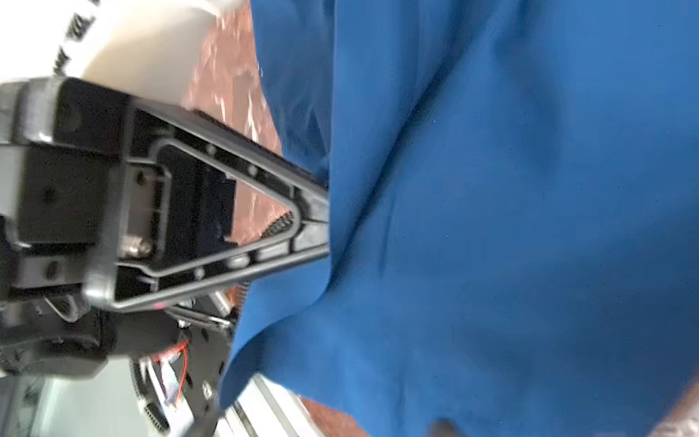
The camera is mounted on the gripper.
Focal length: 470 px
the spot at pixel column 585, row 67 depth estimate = 16.0 cm
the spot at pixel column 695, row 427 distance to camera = 16.8 cm
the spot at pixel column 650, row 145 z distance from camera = 15.6 cm
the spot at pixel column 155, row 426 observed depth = 41.1 cm
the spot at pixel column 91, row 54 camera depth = 16.4 cm
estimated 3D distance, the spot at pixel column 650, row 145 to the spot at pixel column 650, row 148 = 0.1 cm
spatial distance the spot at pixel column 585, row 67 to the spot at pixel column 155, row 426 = 41.1 cm
